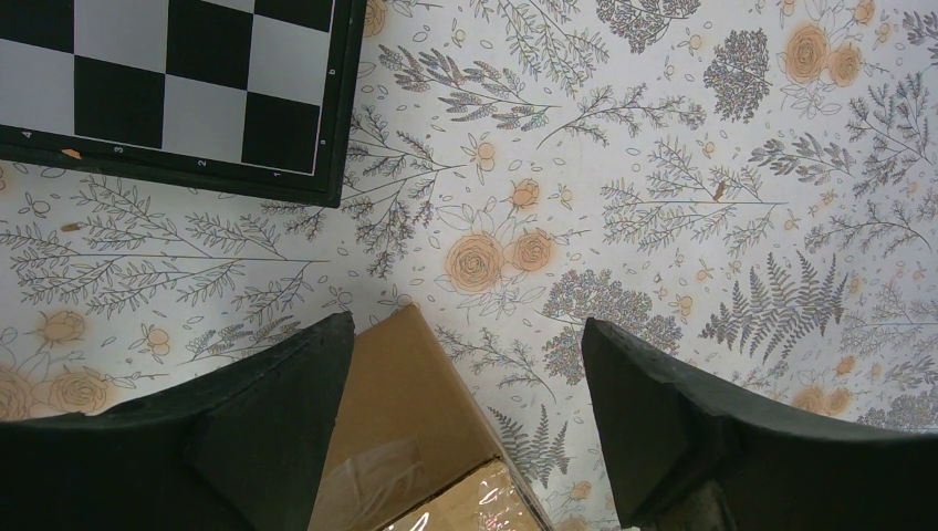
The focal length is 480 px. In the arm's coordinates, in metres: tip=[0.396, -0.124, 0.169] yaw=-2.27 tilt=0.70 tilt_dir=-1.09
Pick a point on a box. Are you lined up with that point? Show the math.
Box: pixel (415, 445)
Spot straight below the gripper: (391, 244)
Offset right in the picture ≈ -0.012 m (measured parallel to the ground, though from here the point appears right of the landing spot)
Offset up in the picture ≈ -0.054 m
Picture right, in the arm's axes = (cos(yaw), sin(yaw)) = (cos(-2.27), sin(-2.27)) = (-0.644, -0.765)
Picture up, in the arm's axes = (-sin(yaw), cos(yaw)) = (0.765, -0.644)
Move = offset right · picture right + offset up · picture up = -0.012 · (-0.644, -0.765) + (-0.054) · (0.765, -0.644) = (-0.034, 0.044) m
Target = tip + move = (0.396, -0.124) + (-0.034, 0.044) = (0.362, -0.080) m
Distance to move = √((-0.034)² + 0.044²) = 0.056 m
Lined up (within 0.02 m)? 0.056 ≥ 0.02, so no
